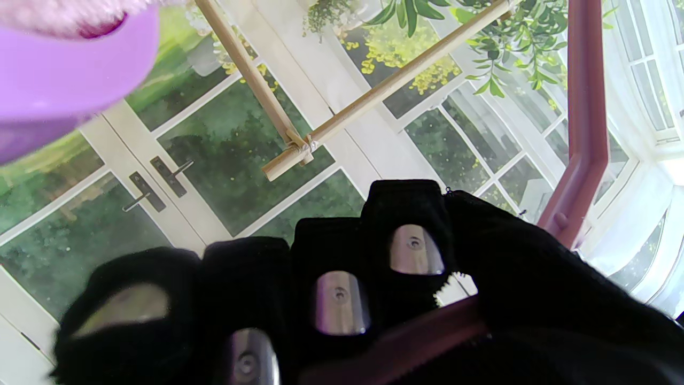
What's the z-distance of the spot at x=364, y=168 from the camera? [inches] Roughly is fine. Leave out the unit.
20

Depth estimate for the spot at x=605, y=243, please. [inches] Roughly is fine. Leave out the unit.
22

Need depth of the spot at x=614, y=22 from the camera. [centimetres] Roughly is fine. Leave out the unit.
59

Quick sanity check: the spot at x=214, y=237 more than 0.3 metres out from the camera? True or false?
True

